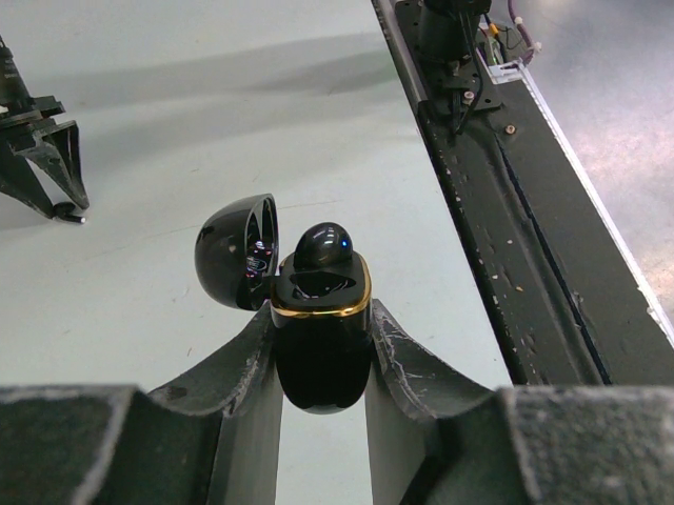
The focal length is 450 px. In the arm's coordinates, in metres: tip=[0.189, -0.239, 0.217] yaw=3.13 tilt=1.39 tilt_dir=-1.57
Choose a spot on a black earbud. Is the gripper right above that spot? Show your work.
Black earbud: pixel (324, 247)
Where the gripper would land: (328, 310)
Offset right in the picture ≈ 0.003 m
Offset up in the picture ≈ -0.002 m
Picture right, in the arm's axes = (cos(yaw), sin(yaw)) = (cos(3.13), sin(3.13)) = (-1.000, 0.012)
Picture up, in the arm's axes = (-sin(yaw), cos(yaw)) = (-0.012, -1.000)
Move = offset right · picture right + offset up · picture up = 0.003 · (-1.000, 0.012) + (-0.002) · (-0.012, -1.000) = (-0.003, 0.002) m
Target = tip + move = (0.189, -0.239) + (-0.003, 0.002) = (0.186, -0.237) m
Length of the move = √((-0.003)² + 0.002²) = 0.004 m
Lined up (within 0.02 m)? 0.004 < 0.02, so yes
